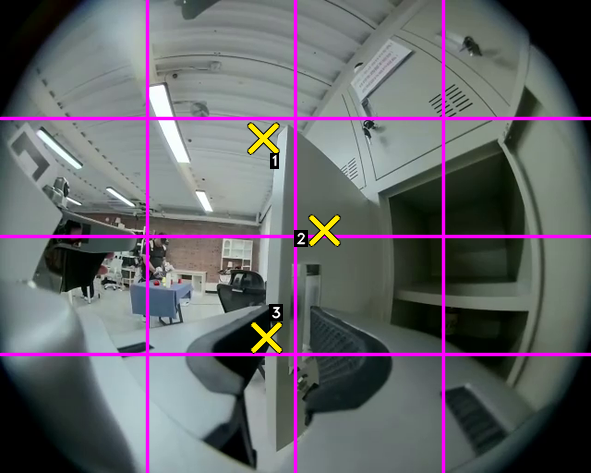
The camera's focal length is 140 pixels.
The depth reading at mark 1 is one hundred seventy centimetres.
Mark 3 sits ten centimetres from the camera.
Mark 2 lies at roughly fourteen centimetres from the camera.
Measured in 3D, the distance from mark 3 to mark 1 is two hundred twenty-four centimetres.
